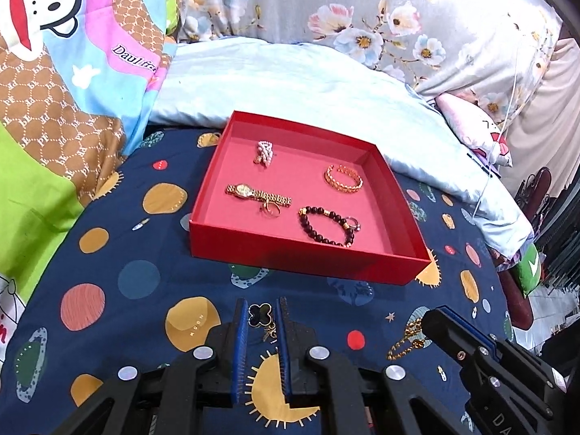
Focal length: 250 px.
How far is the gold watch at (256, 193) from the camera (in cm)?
30.0
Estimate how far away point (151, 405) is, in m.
0.063
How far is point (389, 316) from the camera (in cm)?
22.0
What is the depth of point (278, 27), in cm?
77.4
